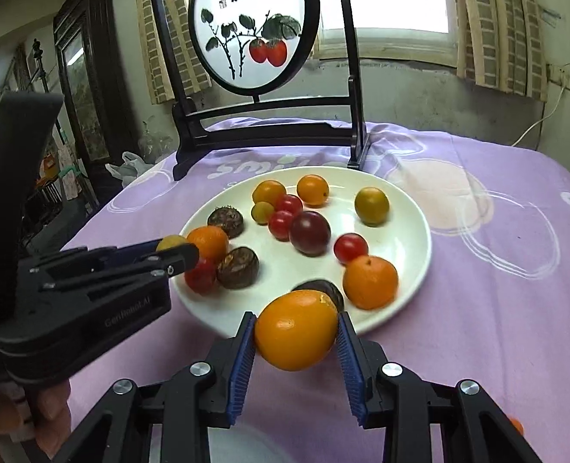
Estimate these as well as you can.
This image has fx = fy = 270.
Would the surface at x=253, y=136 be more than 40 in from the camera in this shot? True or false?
False

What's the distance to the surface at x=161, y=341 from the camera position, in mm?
Maybe 214 mm.

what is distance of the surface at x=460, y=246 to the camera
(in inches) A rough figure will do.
9 in.

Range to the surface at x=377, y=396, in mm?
Roughly 63 mm from the viewpoint.

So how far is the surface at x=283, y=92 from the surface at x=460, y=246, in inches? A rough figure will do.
It's about 39 in.

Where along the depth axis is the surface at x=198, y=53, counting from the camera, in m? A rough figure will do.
The depth is 0.43 m.

